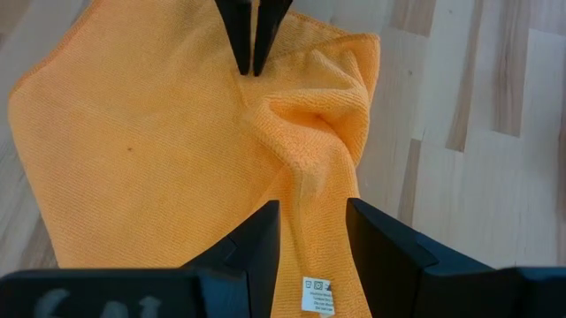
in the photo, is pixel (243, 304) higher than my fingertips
no
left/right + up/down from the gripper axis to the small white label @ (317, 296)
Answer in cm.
right: 1.1 cm, down: 9.7 cm
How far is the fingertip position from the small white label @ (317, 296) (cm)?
11.2 cm
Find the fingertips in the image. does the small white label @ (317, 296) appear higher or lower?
lower
